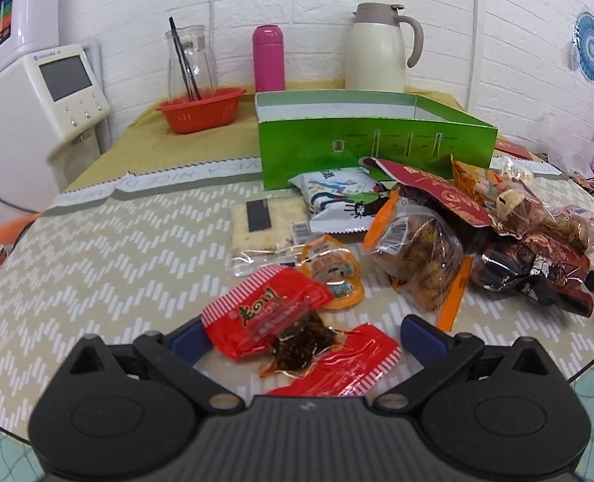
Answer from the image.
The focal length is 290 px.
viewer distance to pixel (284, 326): 13 centimeters
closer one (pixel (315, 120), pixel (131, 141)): pixel (315, 120)
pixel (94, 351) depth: 7 centimeters
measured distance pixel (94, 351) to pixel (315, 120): 24 centimeters
